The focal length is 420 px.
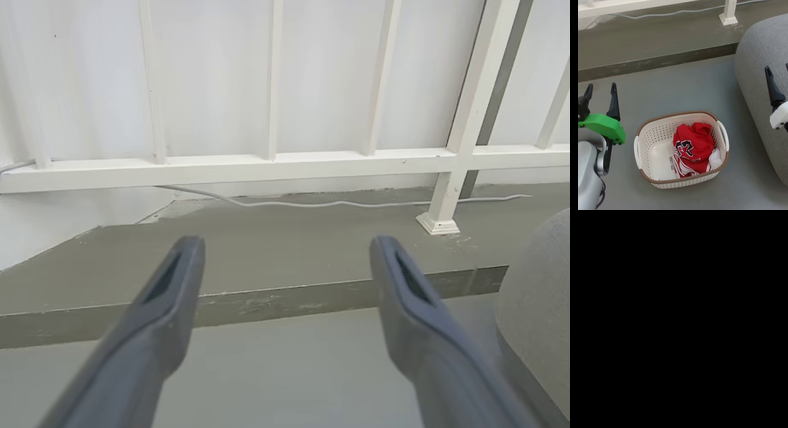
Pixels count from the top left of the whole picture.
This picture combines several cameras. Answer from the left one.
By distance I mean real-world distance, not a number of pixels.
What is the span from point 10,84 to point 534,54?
1071mm

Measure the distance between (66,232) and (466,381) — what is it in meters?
0.885

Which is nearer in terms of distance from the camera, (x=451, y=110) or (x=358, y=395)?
(x=358, y=395)

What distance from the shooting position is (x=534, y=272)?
0.577 metres

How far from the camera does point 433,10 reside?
0.936 metres

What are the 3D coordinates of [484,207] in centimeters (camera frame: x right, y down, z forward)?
(49.5, -1.8, 104.5)

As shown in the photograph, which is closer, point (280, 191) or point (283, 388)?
point (283, 388)

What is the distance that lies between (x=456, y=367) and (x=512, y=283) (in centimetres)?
63.8

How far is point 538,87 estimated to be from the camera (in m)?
1.017

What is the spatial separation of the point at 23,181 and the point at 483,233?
920mm

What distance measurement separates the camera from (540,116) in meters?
1.058

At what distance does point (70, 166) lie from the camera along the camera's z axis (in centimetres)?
69.8

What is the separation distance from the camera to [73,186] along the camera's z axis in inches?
27.17

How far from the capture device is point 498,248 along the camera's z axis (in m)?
0.892

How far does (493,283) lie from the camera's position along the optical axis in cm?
85.6

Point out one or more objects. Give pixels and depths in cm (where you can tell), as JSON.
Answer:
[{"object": "cable", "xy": [325, 204]}, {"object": "white railing", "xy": [452, 154], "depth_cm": 84.2}]

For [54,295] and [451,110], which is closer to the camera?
[54,295]

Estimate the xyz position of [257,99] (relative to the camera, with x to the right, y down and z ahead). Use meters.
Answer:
(-0.064, -0.256, 0.937)
